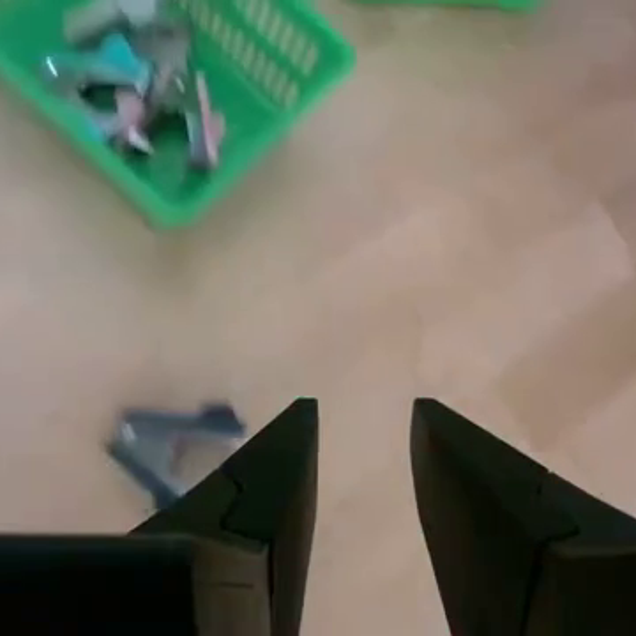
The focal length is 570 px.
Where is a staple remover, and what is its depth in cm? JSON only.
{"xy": [174, 440], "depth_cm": 23.0}
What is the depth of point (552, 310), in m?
0.315
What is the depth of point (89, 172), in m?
0.258
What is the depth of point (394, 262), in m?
0.293
